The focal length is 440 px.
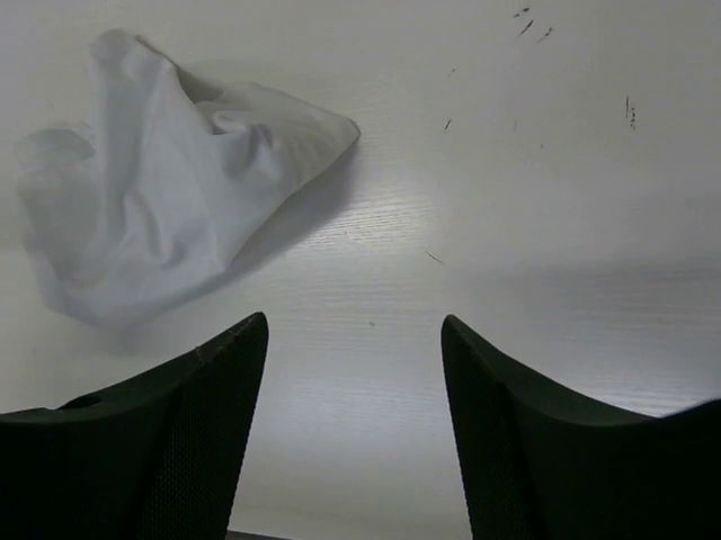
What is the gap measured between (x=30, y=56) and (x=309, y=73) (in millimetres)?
293

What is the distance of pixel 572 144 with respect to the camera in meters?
0.296

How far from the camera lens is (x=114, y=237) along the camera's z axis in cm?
38.3

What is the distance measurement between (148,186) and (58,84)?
0.146 meters

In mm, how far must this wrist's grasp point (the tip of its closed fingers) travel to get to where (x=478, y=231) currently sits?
194

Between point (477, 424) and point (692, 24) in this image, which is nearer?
point (477, 424)

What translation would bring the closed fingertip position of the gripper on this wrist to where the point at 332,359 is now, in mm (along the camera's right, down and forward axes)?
(-25, 56, 212)

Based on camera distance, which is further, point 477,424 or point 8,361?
point 8,361

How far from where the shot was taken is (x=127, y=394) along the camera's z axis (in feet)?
0.265

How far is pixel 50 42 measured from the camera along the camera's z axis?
41.1 centimetres

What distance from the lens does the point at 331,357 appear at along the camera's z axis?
14.20 inches

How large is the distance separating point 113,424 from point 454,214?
28.4cm

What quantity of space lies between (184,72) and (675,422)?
0.422 meters

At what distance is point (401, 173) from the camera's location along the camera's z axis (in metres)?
0.330

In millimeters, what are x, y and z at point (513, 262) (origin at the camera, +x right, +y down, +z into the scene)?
(101, -3, 314)

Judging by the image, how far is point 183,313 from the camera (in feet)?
1.303

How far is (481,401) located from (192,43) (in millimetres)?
391

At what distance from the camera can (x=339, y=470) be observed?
36.9cm

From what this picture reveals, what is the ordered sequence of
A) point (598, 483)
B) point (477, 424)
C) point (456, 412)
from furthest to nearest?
1. point (456, 412)
2. point (477, 424)
3. point (598, 483)

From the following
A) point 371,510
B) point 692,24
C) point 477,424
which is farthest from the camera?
point 371,510

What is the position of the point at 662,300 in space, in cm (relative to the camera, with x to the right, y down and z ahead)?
(19.3, 2.3, 28.9)

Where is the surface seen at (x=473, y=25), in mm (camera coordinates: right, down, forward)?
(72, -169, 306)

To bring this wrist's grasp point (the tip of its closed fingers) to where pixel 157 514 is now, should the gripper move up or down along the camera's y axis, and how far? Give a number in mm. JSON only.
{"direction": "down", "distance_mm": 24}

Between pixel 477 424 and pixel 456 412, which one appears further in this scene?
pixel 456 412

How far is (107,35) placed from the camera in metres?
0.390

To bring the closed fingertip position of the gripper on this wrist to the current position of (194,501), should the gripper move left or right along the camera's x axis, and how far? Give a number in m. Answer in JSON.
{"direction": "left", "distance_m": 0.030}

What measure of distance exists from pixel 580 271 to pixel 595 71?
0.436 feet
